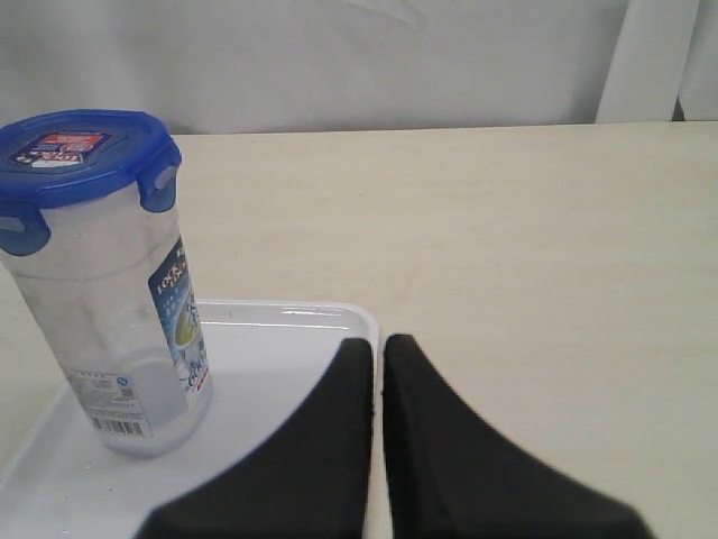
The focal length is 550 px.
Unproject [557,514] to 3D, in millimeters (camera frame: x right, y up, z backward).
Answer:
(19, -26, -53)

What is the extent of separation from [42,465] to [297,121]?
1.688 ft

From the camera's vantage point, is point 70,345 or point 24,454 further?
point 24,454

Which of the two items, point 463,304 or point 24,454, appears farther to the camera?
point 463,304

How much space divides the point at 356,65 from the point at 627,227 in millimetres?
372

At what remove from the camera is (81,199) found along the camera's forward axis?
19.7 cm

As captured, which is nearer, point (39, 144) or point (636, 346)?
point (39, 144)

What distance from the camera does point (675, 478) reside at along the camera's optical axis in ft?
0.97

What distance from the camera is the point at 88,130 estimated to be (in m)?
0.23

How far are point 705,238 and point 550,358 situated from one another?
223 millimetres

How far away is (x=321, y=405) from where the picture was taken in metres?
0.09

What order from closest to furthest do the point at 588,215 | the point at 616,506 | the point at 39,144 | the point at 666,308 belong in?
1. the point at 616,506
2. the point at 39,144
3. the point at 666,308
4. the point at 588,215

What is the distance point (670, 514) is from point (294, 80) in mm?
589

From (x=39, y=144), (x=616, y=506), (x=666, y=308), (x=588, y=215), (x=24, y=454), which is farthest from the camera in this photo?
(x=588, y=215)

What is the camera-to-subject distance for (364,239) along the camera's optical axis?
1.620 ft

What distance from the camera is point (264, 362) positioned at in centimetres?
37.1

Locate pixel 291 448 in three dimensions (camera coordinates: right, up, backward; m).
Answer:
(-0.009, -0.026, -0.072)

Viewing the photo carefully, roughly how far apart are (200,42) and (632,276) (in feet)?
1.74

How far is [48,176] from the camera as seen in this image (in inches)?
7.74

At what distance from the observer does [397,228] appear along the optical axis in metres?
0.51

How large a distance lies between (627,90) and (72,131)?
0.63m

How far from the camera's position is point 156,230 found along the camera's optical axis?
231mm

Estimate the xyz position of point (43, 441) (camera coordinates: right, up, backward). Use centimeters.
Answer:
(-18.1, -11.2, -32.1)
